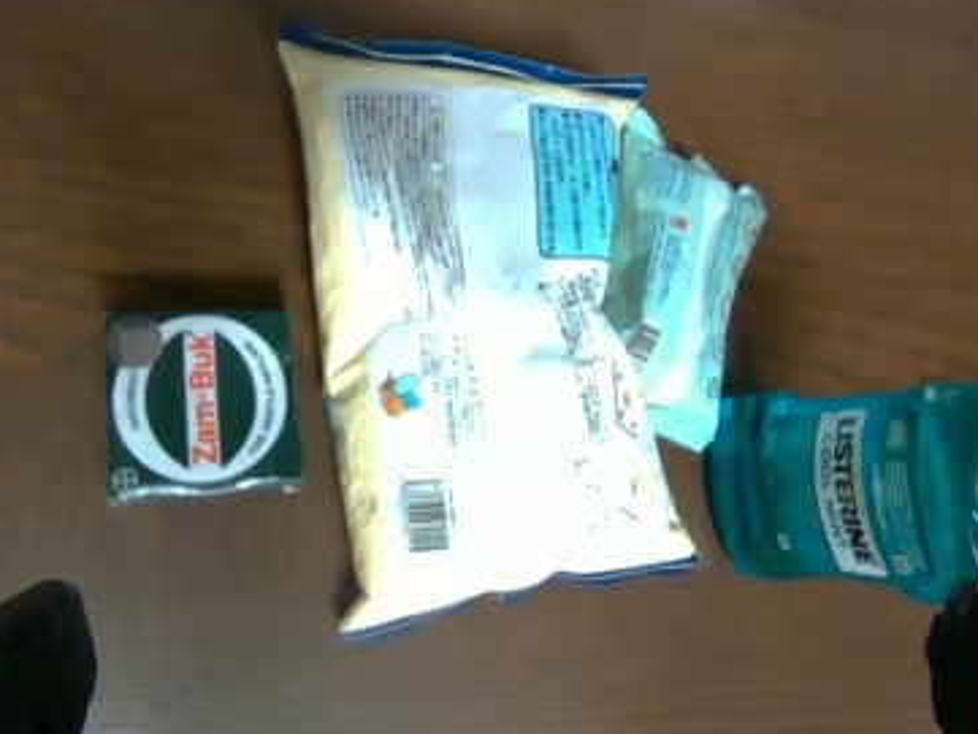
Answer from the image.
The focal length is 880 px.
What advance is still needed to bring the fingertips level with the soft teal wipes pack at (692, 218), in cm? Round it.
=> 27 centimeters.
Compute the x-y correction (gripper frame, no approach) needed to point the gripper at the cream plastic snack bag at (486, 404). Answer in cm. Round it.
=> Left 1 centimeter and down 9 centimeters.
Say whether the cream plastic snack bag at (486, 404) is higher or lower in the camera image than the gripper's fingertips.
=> The cream plastic snack bag at (486, 404) is higher in the camera image.
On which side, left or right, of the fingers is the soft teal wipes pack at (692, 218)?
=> Right.
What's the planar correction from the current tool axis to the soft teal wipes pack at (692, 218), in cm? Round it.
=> It's 8 centimeters right and 5 centimeters down in the gripper's frame.
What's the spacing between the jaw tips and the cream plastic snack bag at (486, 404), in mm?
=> 213 millimeters.
